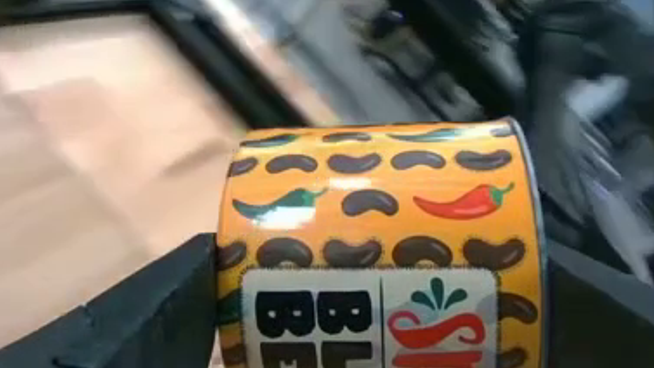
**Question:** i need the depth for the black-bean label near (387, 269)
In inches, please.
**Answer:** 3.6

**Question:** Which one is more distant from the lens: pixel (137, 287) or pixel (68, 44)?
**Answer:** pixel (68, 44)

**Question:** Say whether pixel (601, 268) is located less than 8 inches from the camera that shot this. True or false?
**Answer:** True.

